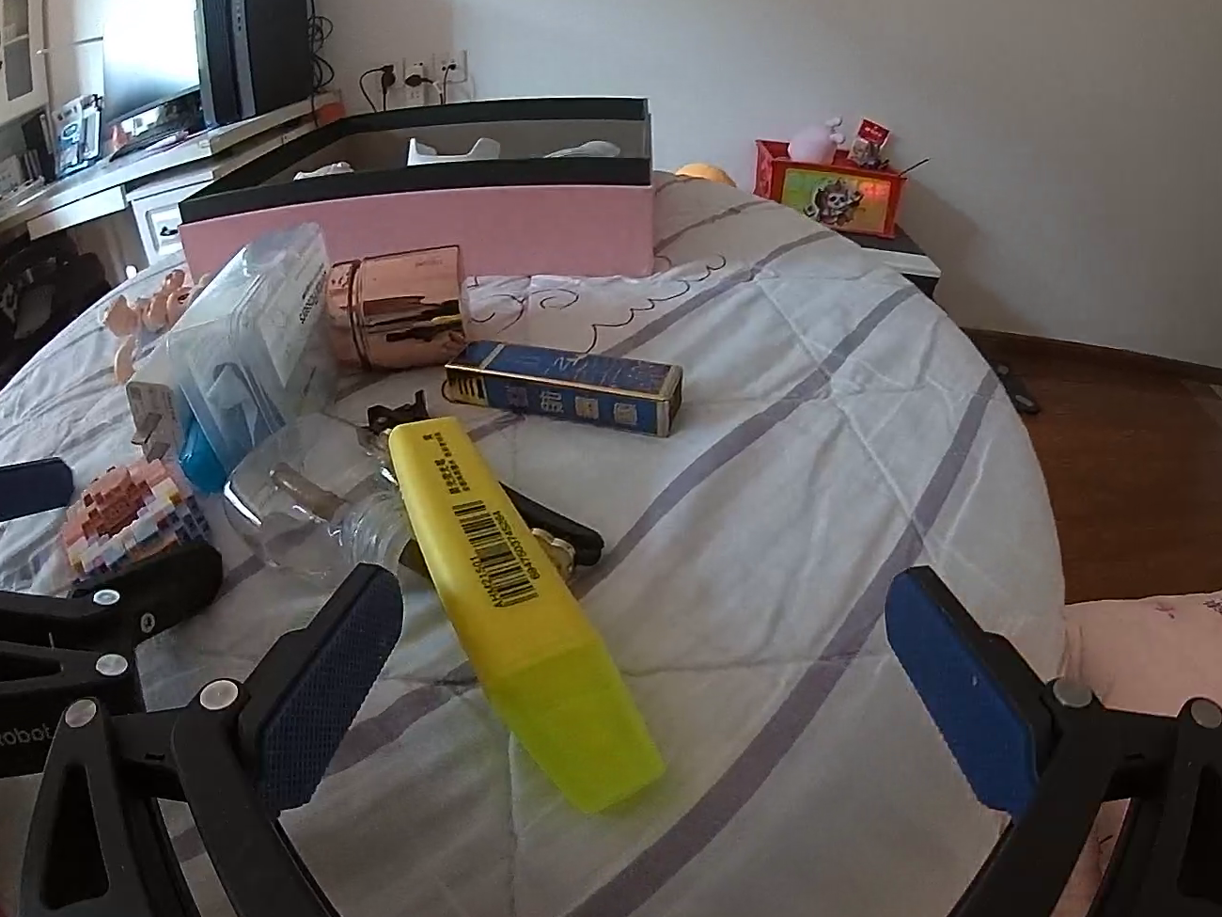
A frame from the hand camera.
Operator: To grasp the blue box at pixel x=590, y=388, what opening width is needed?
Options: 0.043 m | 0.007 m | 0.023 m | 0.012 m
Robot: 0.023 m
Operator: Hey, which is nearer the camera, the yellow highlighter at pixel x=543, y=665 or the rose-gold can at pixel x=392, y=308?
Options: the yellow highlighter | the rose-gold can
Robot: the yellow highlighter
